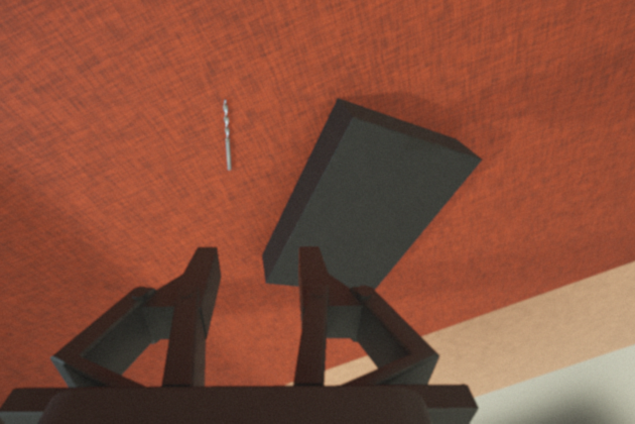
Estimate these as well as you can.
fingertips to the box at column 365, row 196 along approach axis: 0.104 m
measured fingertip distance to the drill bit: 0.119 m
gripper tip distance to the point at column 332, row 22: 0.152 m
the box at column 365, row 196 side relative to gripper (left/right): right
